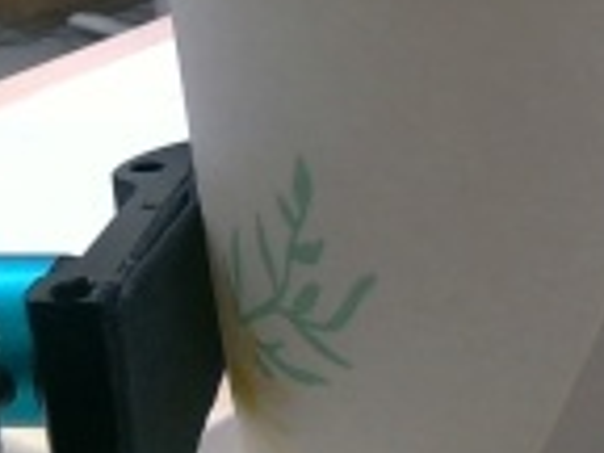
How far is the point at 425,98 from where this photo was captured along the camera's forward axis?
0.188 ft

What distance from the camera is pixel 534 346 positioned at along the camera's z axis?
0.207 feet

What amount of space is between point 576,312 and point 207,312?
40mm

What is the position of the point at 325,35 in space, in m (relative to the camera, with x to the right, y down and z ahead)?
(0.002, -0.012, 0.059)

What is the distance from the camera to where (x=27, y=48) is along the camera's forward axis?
8.029 feet

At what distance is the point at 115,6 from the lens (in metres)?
2.67

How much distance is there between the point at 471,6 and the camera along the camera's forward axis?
54mm

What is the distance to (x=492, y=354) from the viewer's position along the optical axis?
0.06 metres

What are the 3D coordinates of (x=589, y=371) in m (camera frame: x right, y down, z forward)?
(0.021, 0.010, 0.064)

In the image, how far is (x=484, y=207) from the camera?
0.195ft

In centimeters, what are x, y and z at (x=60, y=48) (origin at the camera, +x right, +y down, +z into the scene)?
(-62.0, -46.7, 244.4)

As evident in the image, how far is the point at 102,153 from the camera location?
1.522ft

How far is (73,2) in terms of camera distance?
8.523ft
